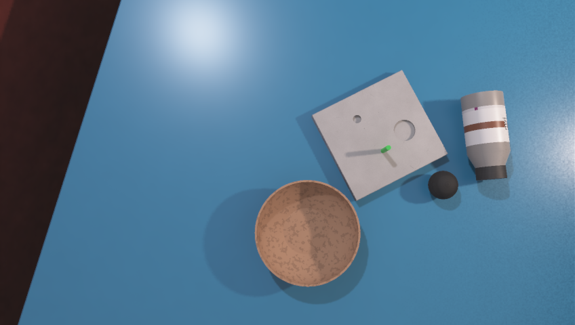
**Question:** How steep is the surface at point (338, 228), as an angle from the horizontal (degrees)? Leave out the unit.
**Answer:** 36

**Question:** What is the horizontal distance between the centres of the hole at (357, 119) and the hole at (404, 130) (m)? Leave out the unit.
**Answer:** 0.052

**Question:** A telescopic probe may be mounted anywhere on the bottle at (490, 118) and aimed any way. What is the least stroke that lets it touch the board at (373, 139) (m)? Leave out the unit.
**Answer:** 0.019

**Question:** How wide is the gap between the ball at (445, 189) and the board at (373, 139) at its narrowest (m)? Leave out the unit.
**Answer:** 0.011

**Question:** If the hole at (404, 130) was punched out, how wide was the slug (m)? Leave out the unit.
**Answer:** 0.023

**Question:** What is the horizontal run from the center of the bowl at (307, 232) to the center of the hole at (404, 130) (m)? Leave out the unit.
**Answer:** 0.151

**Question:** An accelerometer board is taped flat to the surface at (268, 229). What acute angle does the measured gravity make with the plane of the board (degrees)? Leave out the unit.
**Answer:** 48

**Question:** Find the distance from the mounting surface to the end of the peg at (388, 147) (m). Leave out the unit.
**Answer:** 0.027

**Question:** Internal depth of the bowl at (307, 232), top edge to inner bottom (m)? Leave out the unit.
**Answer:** 0.032

